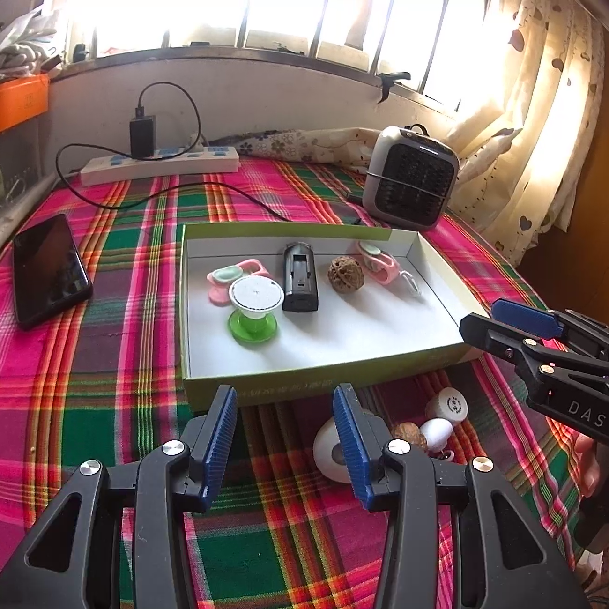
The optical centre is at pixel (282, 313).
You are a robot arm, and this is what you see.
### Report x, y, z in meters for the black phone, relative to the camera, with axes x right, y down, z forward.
(-0.199, -0.033, 0.186)

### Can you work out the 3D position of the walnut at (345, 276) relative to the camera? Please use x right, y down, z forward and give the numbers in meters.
(0.049, -0.034, 0.228)

